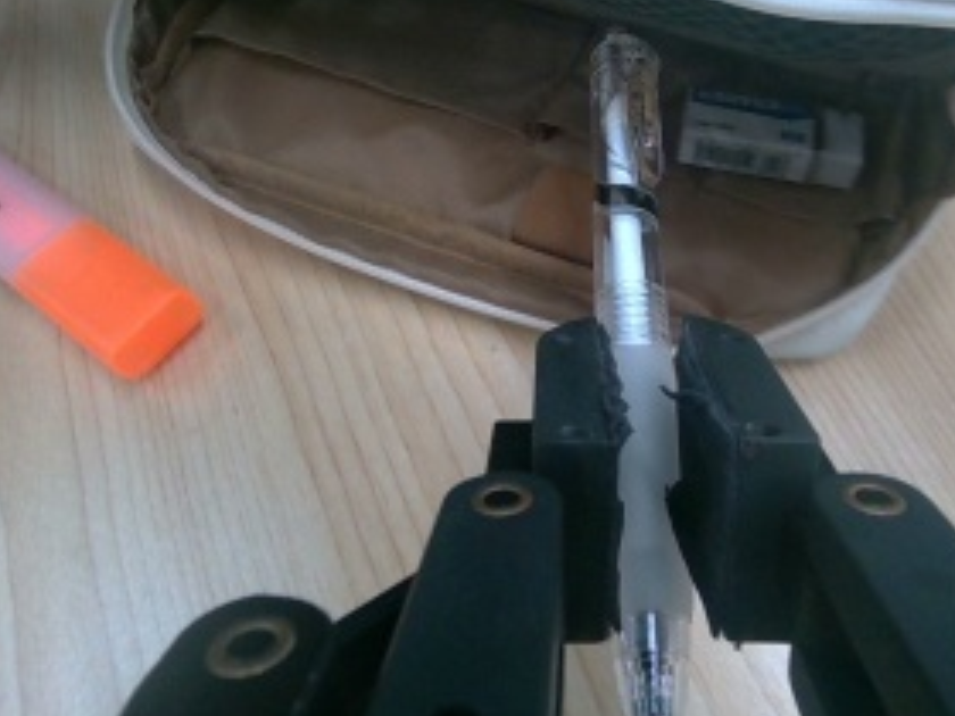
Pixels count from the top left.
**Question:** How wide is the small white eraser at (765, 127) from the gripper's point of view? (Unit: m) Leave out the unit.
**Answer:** 0.018

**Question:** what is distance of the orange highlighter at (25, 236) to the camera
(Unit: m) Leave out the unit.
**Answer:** 0.183

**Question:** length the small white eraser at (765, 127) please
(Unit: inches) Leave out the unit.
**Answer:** 1.7

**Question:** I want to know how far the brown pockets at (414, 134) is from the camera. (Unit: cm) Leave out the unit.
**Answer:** 20.6

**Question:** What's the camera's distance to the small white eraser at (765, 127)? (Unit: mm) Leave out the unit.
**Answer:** 181

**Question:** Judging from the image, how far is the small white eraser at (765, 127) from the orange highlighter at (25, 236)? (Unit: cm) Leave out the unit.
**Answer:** 18.5

